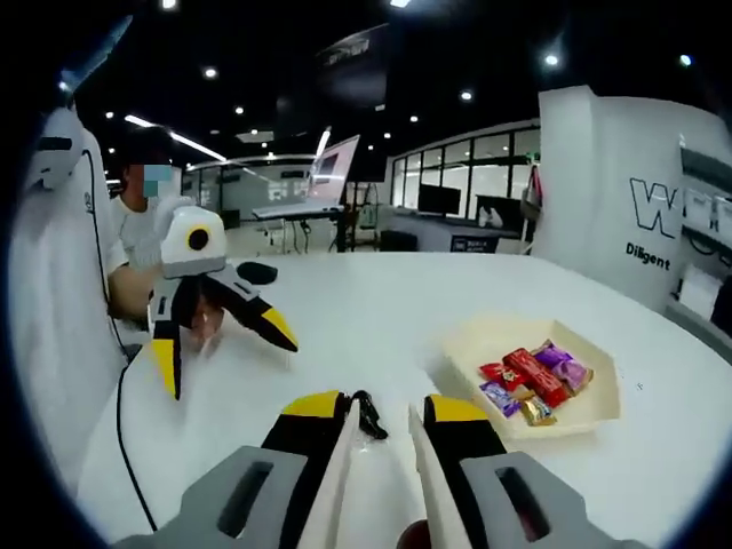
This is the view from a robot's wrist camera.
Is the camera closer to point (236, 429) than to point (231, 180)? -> Yep.
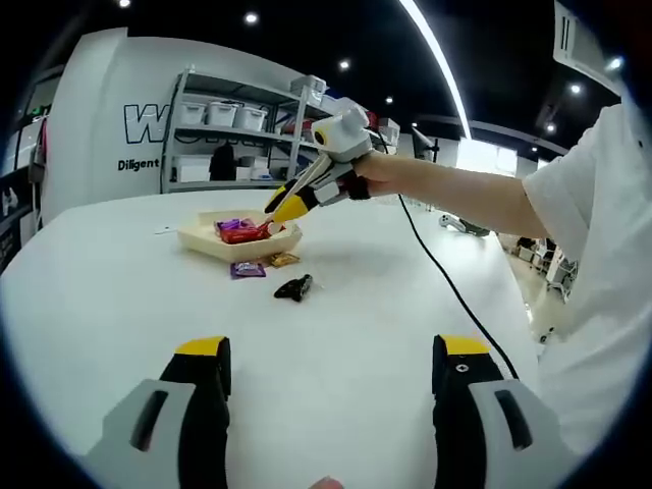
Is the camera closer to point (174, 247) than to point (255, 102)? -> Yep.
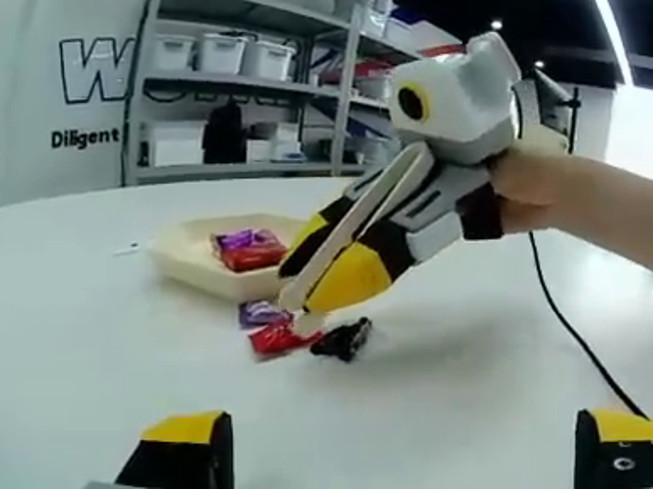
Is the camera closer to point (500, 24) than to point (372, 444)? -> Nope.
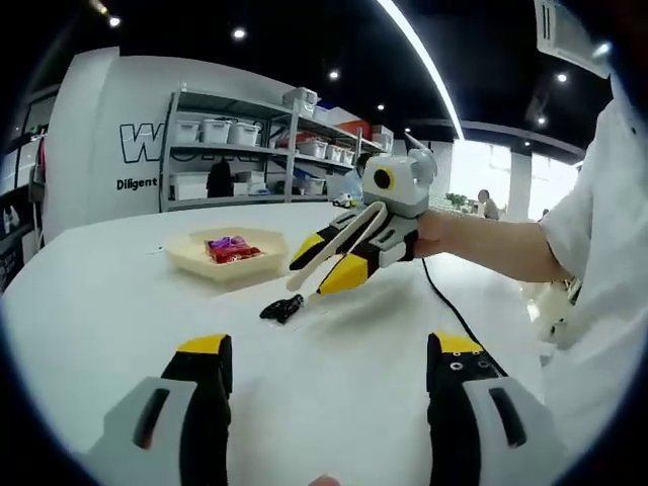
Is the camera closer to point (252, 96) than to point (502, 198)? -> Yep.
